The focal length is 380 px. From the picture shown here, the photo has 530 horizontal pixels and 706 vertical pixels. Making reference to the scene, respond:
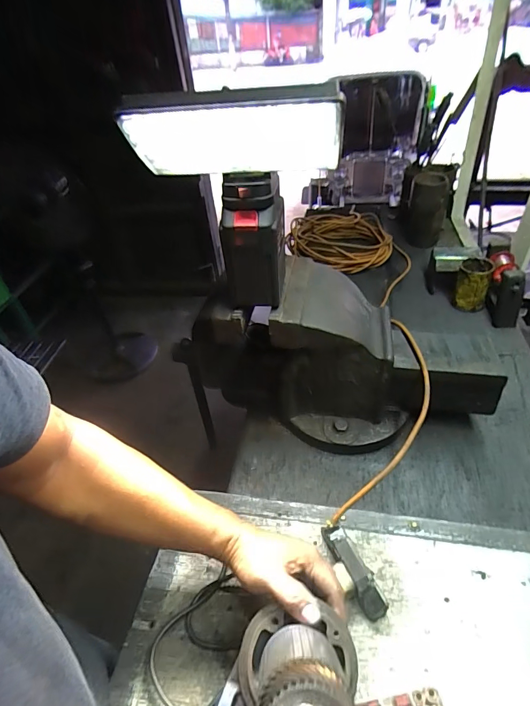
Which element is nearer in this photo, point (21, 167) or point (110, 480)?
point (110, 480)

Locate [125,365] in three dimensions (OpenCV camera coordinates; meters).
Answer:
(-0.778, 0.070, 2.122)

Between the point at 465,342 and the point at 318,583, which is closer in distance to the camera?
the point at 318,583

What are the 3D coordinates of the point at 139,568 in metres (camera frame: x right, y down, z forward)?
(-0.458, 0.791, 1.399)

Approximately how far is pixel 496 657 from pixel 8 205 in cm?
204.3

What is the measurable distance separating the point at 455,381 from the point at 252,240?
0.409 meters

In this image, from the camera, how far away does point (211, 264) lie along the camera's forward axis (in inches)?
91.54

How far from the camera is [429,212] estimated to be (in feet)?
3.890

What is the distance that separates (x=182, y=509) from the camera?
43.8 cm

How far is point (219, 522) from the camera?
44.3cm

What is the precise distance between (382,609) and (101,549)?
4.192 feet

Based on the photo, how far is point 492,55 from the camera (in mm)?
1269

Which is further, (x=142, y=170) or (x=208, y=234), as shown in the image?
(x=208, y=234)

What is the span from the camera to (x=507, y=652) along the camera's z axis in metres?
0.438

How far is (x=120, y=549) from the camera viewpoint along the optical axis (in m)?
1.419

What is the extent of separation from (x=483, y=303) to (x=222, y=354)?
0.698m

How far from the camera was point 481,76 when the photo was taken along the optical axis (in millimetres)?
1214

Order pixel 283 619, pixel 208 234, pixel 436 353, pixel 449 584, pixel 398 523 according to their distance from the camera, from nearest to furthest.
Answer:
pixel 283 619, pixel 449 584, pixel 398 523, pixel 436 353, pixel 208 234

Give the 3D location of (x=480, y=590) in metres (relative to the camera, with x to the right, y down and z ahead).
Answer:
(0.275, 0.303, 0.487)

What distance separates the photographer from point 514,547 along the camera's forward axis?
525 mm

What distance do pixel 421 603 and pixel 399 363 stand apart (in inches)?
13.42

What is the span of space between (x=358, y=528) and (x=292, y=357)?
277 mm

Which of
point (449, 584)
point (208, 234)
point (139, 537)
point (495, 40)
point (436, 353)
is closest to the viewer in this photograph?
point (139, 537)
